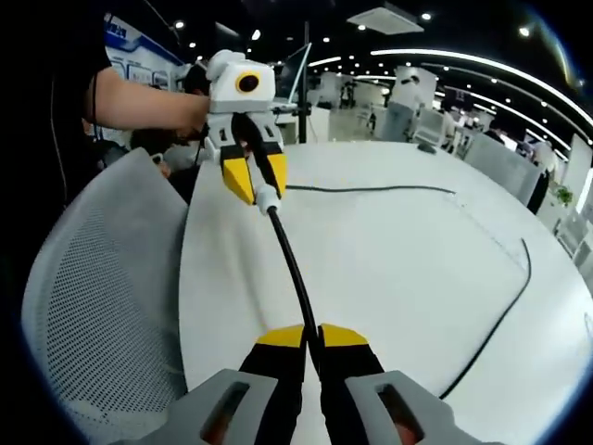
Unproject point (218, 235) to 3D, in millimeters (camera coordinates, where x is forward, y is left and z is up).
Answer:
(284, 133, -9)

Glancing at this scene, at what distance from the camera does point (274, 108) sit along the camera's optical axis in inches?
21.88

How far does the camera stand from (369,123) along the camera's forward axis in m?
4.10

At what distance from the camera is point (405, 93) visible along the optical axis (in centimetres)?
258.3

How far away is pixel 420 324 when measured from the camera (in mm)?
173

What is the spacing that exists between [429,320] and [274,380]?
205 millimetres

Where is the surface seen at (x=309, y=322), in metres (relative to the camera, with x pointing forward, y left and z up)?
(0.116, -0.004, -0.059)

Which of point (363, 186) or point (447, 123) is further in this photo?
point (447, 123)

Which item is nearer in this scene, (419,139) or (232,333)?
(232,333)

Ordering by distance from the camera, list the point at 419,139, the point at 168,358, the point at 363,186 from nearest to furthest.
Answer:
1. the point at 168,358
2. the point at 363,186
3. the point at 419,139

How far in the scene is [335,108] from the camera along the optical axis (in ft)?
16.09

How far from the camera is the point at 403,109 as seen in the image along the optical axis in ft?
8.93

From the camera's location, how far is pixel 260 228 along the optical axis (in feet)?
0.98

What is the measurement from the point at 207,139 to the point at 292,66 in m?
0.66

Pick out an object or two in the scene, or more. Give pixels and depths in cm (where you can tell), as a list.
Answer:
- gland (266, 197): 16.7 cm
- cable (292, 267)

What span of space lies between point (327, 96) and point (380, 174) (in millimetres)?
5732

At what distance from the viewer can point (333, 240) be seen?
0.918 ft

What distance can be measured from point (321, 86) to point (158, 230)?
20.143 feet
